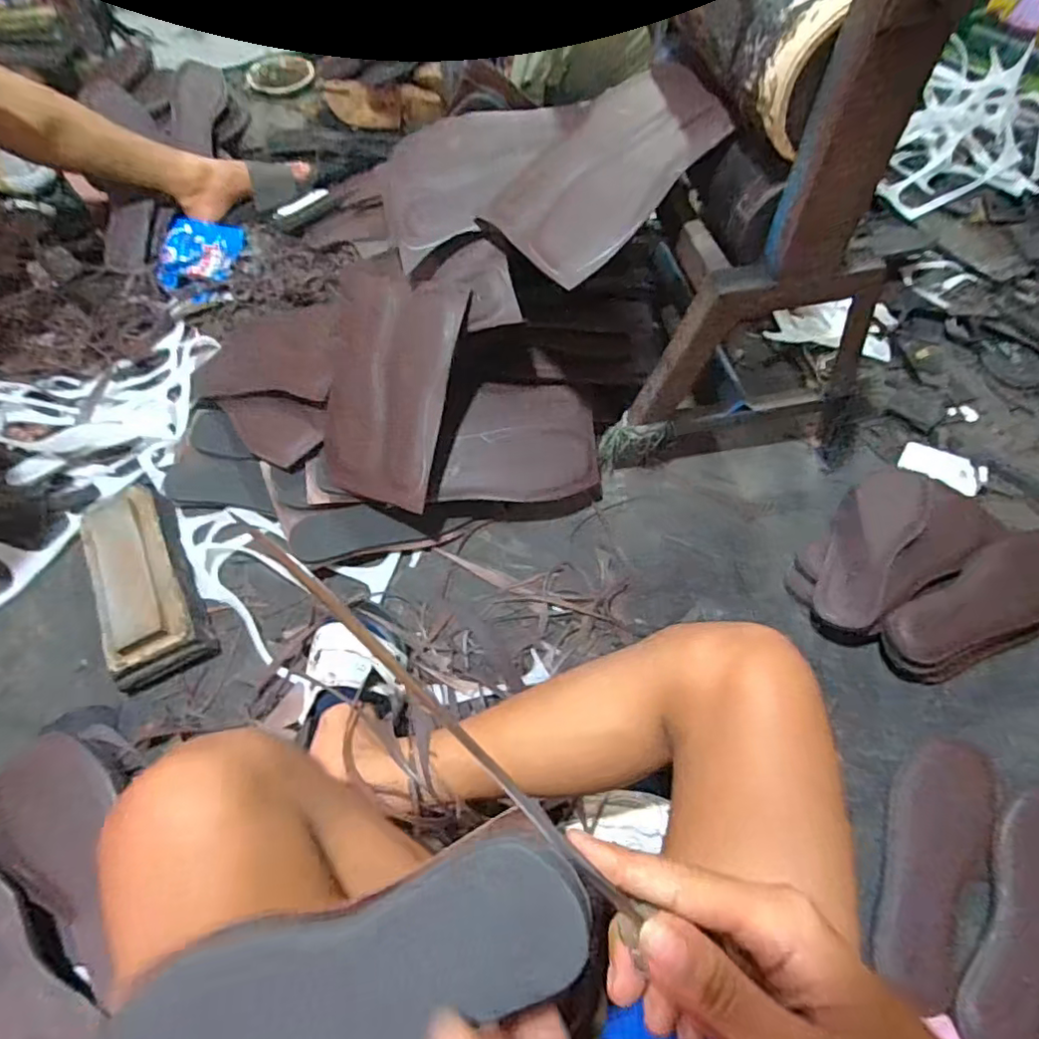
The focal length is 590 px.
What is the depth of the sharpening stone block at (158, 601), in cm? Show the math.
Endpoints: (108, 498), (171, 676)
Real size: about 22.4 cm
Size in the image = sqrt((171 - 108)^2 + (676 - 498)^2) = 189 px
Depth = focal length * real size / size in the image = 590 * 22.4 / 189 = 69.9 cm
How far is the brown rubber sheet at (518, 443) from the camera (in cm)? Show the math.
Endpoints: (440, 478), (600, 478)
Real size: about 20.4 cm
Size in the image = 600 - 440 = 160 px
Depth = focal length * real size / size in the image = 590 * 20.4 / 160 = 75.2 cm
